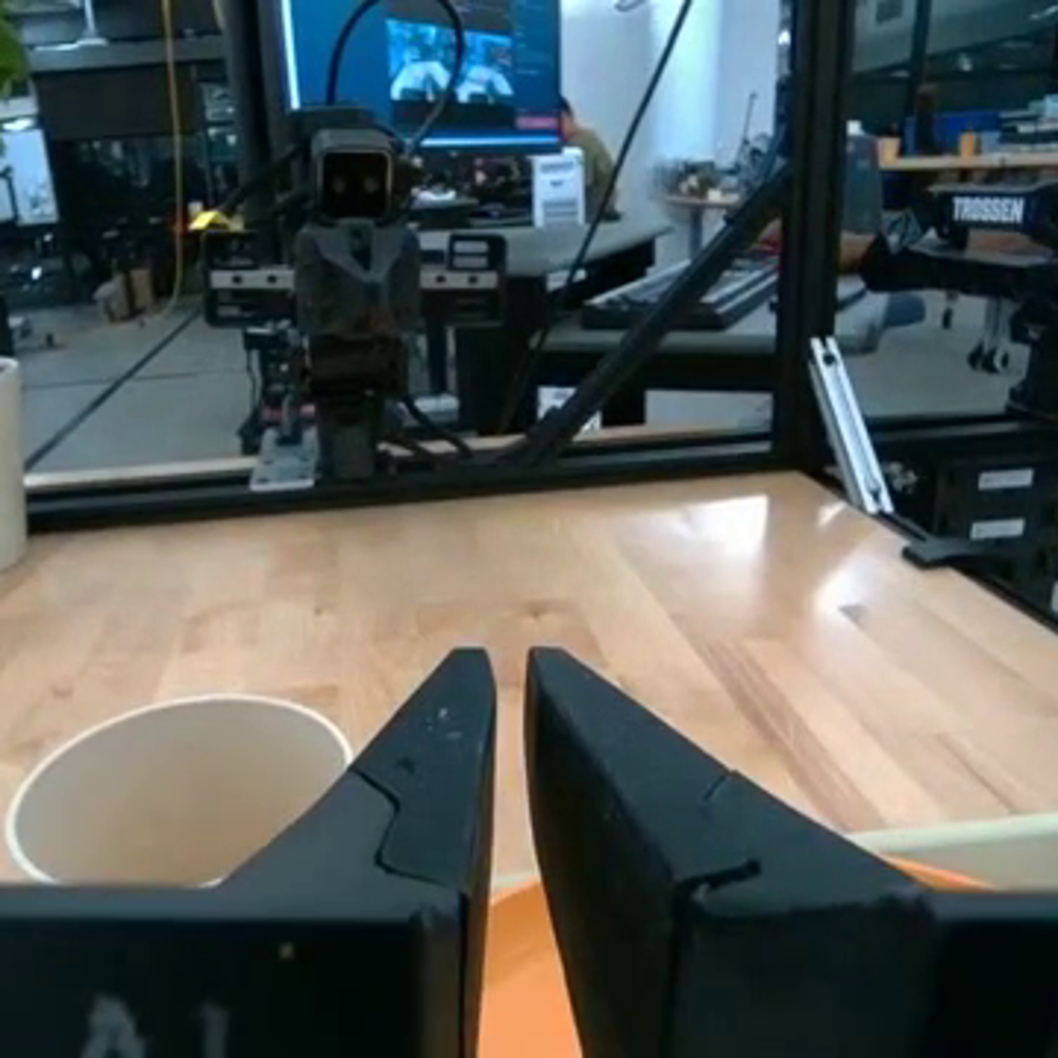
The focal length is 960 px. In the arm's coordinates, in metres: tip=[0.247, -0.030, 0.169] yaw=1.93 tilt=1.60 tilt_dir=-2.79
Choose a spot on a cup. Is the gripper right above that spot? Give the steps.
Cup: at (174, 792)
Spot straight below the gripper: below the image
Gap right in the image ≈ -0.086 m
Gap up in the image ≈ 0.133 m
Image right, in the arm's axes = (cos(yaw), sin(yaw)) = (cos(1.93), sin(1.93)) = (-0.352, 0.936)
Image up, in the arm's axes = (-sin(yaw), cos(yaw)) = (-0.936, -0.352)
Move = gap right * image right + gap up * image up = -0.086 * (-0.352, 0.936) + 0.133 * (-0.936, -0.352) = (-0.094, -0.127) m
New position = tip + move = (0.247, -0.030) + (-0.094, -0.127) = (0.153, -0.157) m
Distance to move = sqrt((-0.094)^2 + (-0.127)^2) = 0.158 m
Lined up (within 0.02 m)? 0.158 >= 0.02, so no
